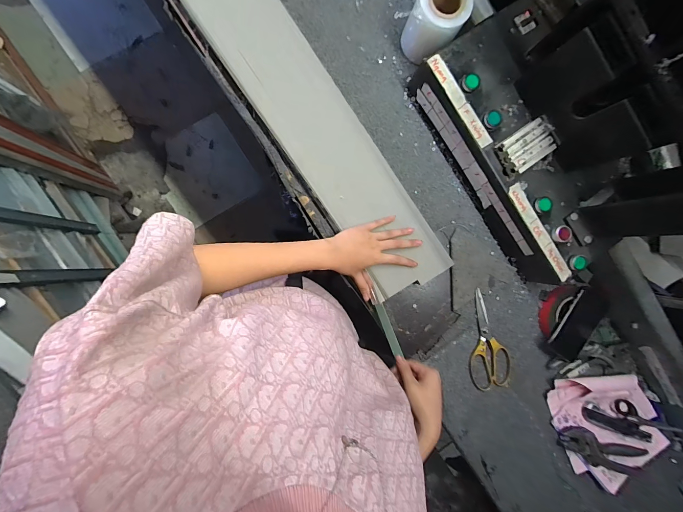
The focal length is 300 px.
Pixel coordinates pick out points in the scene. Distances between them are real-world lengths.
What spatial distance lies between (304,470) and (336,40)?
638 mm

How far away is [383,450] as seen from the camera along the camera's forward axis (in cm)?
27.2

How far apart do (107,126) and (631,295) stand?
187.7 centimetres

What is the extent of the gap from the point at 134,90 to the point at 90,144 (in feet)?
1.046

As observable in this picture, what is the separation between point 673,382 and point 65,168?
1671 millimetres

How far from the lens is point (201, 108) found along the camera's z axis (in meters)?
1.420

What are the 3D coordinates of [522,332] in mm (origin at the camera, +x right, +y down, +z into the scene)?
(373, 158, 626)

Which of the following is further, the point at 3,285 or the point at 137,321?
the point at 3,285

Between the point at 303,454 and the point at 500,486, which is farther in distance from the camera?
the point at 500,486

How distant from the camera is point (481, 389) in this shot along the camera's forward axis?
604 millimetres

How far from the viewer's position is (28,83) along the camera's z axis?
118.6 cm

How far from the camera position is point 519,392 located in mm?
624

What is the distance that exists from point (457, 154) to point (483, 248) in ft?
0.634

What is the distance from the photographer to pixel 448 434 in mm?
615

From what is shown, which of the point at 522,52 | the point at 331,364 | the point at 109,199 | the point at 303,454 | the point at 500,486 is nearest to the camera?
the point at 303,454

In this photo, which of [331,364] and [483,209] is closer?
[331,364]

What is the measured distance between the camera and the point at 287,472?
18.3cm

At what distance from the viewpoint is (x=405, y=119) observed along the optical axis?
57.2 centimetres

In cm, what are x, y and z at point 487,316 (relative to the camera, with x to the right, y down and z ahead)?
(29.3, 12.1, 60.9)

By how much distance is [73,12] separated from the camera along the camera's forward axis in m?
1.335

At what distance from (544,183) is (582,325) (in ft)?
1.039

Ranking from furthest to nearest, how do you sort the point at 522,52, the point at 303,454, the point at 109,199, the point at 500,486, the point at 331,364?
the point at 109,199, the point at 500,486, the point at 522,52, the point at 331,364, the point at 303,454

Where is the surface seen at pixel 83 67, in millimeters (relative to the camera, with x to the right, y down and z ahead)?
(-1140, -831, 1341)
